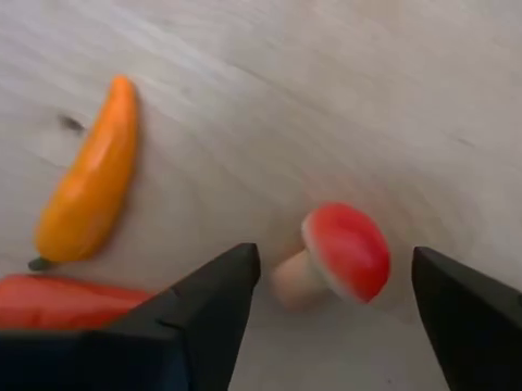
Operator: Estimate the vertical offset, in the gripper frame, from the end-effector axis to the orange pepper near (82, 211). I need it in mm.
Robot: Up: 23 millimetres
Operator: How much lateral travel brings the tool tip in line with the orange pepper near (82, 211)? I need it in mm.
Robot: Left: 64 millimetres
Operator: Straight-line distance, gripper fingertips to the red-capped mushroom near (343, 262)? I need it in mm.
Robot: 24 millimetres
